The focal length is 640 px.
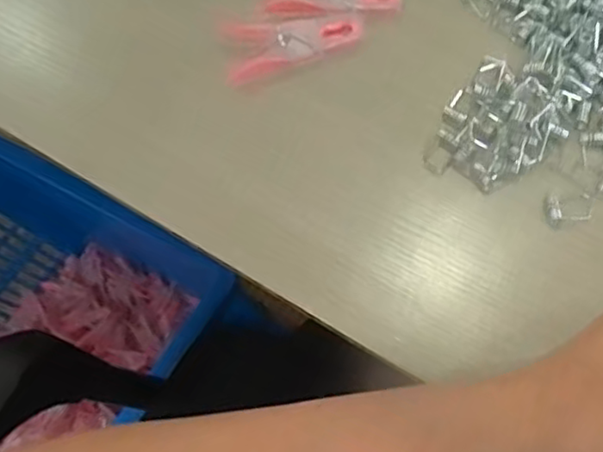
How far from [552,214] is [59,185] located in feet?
3.016

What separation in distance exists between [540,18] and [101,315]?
2.930 feet

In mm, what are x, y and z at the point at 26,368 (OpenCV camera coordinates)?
(-172, 95, 484)

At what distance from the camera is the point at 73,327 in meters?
1.077

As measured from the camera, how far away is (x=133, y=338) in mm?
1061

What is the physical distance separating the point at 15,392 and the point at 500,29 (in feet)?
1.268

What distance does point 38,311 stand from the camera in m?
1.120

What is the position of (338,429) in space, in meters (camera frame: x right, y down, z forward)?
(0.016, 0.076, 0.243)

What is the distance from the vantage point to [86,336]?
1.067 metres

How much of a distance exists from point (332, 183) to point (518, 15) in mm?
158

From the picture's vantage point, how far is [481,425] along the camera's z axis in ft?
0.696

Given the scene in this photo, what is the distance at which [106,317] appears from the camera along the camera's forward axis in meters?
1.088

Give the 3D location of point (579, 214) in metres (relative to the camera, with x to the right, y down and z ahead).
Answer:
(0.136, -0.006, 0.294)

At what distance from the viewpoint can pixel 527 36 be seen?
1.125ft

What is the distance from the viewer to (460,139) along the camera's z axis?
32.5cm

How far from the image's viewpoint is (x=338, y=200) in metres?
0.431
